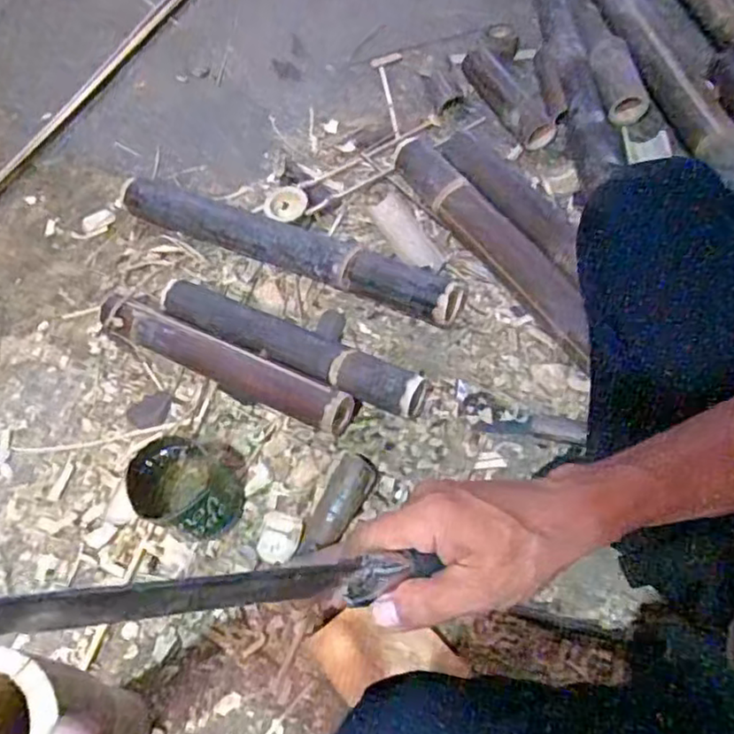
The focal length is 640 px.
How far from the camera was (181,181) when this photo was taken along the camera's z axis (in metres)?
1.125

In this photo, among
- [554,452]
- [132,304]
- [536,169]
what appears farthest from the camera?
[536,169]

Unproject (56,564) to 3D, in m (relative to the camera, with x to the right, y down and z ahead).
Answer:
(-0.388, 0.246, 0.810)

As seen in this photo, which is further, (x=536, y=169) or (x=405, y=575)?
(x=536, y=169)

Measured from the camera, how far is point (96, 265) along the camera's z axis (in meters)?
1.040

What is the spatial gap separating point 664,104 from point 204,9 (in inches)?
36.99

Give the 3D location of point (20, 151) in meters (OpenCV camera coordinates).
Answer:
(-0.640, -0.399, 1.169)

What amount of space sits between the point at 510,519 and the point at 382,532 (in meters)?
0.071

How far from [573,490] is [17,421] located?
81.7cm

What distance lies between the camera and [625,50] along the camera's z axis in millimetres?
1009

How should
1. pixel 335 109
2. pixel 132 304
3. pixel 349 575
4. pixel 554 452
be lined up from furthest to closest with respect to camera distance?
pixel 335 109, pixel 132 304, pixel 554 452, pixel 349 575

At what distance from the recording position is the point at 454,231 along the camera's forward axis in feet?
3.137

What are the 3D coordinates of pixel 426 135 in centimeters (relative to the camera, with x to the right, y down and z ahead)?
(10.5, -41.0, 110.9)

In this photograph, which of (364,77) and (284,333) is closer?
(284,333)

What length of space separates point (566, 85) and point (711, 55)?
0.220 m

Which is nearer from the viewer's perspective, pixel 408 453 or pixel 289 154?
pixel 408 453

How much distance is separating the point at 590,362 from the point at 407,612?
1.880ft

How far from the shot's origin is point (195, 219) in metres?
0.996

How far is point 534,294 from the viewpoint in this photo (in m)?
0.877

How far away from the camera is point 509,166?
1.029 m

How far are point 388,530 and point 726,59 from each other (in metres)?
1.000

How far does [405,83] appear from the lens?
1.156m

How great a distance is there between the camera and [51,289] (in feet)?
3.353
